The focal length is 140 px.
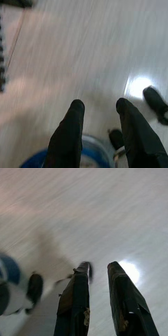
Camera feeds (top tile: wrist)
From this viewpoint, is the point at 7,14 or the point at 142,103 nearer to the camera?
the point at 142,103

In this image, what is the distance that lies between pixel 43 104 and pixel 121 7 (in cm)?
58.9

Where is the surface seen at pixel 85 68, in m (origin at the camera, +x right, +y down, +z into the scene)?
(0.006, -0.070, 0.662)

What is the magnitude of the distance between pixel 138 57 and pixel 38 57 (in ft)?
1.55

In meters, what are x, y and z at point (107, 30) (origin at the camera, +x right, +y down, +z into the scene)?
(0.112, -0.254, 0.673)

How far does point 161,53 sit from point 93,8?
0.39 metres

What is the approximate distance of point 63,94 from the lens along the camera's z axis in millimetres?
656

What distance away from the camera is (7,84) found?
699 millimetres

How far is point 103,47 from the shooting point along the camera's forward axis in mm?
664

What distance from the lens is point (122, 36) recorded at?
66.0 cm

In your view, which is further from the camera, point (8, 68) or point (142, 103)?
point (8, 68)

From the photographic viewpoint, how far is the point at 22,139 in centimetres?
62.7

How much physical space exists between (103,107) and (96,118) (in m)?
0.06

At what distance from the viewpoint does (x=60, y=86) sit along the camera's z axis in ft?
2.18

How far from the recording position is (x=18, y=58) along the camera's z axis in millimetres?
711

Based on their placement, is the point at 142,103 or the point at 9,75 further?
the point at 9,75

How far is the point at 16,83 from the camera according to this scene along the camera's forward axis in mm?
694

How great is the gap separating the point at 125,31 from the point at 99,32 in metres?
0.12

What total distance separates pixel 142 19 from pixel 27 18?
0.58m

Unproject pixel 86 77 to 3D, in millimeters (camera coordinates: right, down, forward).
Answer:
(9, -31, 656)

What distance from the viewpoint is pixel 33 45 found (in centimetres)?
71.0
